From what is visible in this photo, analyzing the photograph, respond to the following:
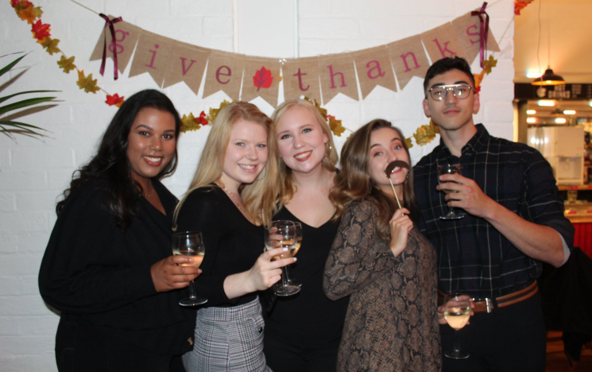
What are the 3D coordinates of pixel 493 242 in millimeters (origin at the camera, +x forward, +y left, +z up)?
(1953, -971, -280)

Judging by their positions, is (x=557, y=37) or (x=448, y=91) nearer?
(x=448, y=91)

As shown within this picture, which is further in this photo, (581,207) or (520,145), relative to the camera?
(581,207)

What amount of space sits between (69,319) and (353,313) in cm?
119

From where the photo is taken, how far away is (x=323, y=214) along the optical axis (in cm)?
201

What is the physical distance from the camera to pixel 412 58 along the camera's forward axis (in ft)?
8.18

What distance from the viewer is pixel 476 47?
2521 millimetres

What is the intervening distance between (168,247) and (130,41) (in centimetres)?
138

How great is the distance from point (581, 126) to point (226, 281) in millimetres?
8098

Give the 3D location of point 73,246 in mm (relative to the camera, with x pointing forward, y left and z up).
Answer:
(1545, 867, -237)

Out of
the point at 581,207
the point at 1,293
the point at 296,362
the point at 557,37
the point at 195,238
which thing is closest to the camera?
the point at 195,238

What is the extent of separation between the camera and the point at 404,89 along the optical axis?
8.36 ft

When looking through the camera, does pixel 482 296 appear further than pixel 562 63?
No

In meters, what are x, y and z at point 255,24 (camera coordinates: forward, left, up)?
(2.47, 0.25, 1.01)

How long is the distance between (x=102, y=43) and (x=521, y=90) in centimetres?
747

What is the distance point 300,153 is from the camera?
199 centimetres

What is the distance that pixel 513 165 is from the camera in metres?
1.98

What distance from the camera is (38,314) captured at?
7.86 ft

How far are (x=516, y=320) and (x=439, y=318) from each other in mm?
367

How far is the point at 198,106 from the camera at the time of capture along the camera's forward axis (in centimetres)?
247

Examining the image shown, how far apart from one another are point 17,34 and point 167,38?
0.89 metres

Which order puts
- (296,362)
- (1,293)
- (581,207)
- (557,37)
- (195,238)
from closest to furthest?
(195,238) < (296,362) < (1,293) < (581,207) < (557,37)

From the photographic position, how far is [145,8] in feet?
7.93
